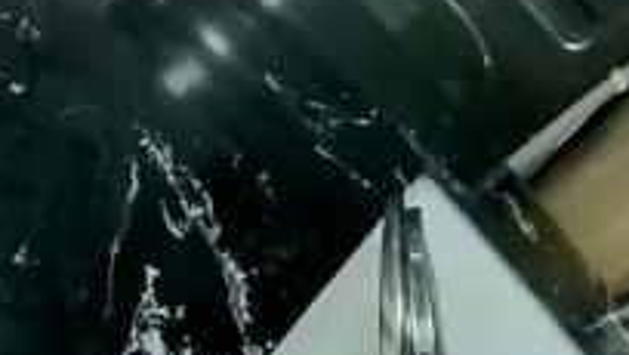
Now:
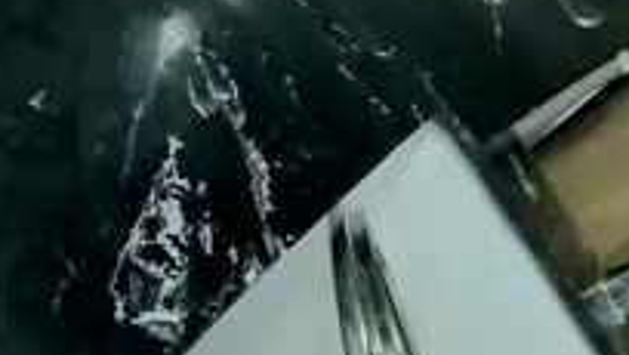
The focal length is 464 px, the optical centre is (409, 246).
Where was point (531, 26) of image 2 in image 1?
[521, 52]
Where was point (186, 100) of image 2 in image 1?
[161, 223]
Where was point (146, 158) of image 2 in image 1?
[126, 294]
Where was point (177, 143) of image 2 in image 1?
[154, 272]
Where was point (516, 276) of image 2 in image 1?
[521, 317]
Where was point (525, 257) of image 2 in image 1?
[528, 299]
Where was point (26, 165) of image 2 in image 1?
[18, 321]
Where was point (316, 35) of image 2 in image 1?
[291, 120]
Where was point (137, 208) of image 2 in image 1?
[120, 345]
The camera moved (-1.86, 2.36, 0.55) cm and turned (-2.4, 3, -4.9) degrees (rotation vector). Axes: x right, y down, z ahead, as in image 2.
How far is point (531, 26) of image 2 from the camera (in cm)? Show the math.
In image 1: (521, 52)
Lens distortion: too large to triangulate
Estimated depth ≈ 47.2 cm
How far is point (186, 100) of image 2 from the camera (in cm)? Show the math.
In image 1: (161, 223)
Lens distortion: too large to triangulate
Estimated depth ≈ 12.6 cm
